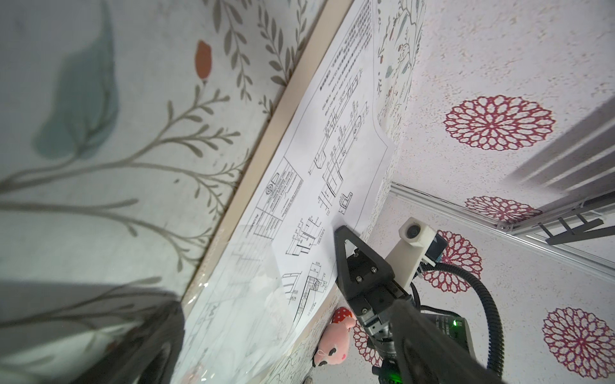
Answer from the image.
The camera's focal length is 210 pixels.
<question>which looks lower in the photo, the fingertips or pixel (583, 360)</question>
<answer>In the photo, pixel (583, 360) appears lower than the fingertips.</answer>
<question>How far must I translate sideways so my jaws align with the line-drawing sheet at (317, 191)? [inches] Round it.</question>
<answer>1 inch right, more or less.</answer>
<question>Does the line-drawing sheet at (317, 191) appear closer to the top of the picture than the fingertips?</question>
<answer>Yes.</answer>
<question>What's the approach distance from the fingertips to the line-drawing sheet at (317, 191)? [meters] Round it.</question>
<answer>It's 0.10 meters.</answer>
